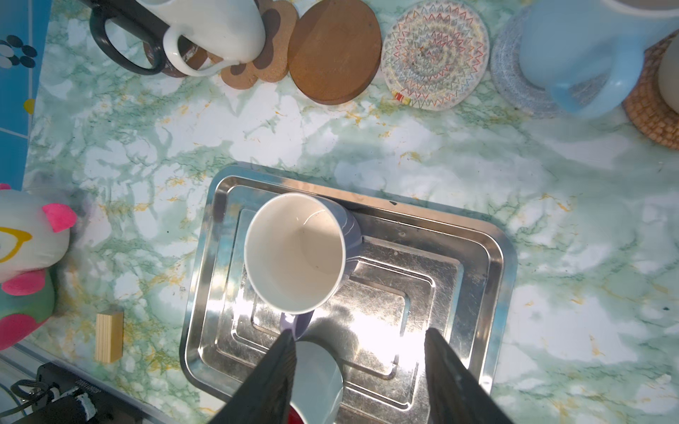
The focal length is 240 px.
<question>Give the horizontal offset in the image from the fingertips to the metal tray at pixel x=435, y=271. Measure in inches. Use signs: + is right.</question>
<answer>+3.3</answer>
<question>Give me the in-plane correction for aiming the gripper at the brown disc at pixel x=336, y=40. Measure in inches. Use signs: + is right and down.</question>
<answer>[-0.8, -5.0]</answer>
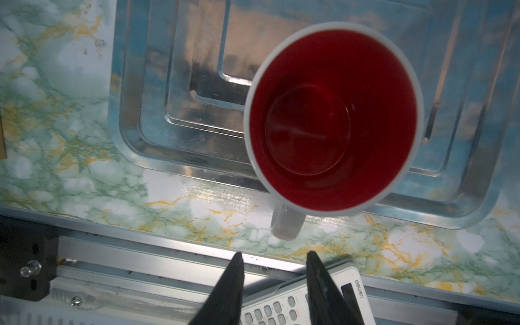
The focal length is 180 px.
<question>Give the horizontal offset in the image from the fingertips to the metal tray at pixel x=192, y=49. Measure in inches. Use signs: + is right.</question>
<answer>-2.9</answer>
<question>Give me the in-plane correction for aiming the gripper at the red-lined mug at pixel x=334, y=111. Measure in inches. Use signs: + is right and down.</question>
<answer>[+2.2, -2.0]</answer>
